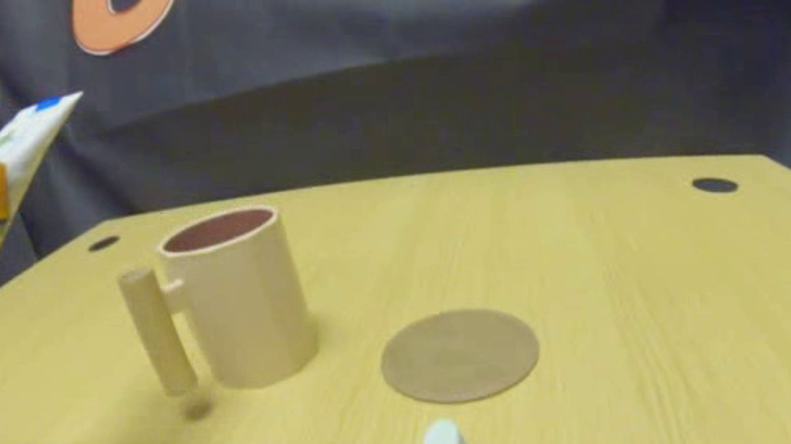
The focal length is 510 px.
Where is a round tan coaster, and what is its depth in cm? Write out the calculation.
Location: (463, 352)
Edges: (382, 355), (538, 355)
Size in the image = 538 - 382 = 156 px
Real size ~ 8.9 cm
Depth = focal length * real size / size in the image = 510 * 8.9 / 156 = 29.1 cm
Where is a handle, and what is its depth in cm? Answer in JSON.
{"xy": [146, 297], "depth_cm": 21.5}
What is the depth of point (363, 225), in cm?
50.8
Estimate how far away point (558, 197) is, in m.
0.498
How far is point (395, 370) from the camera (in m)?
0.279
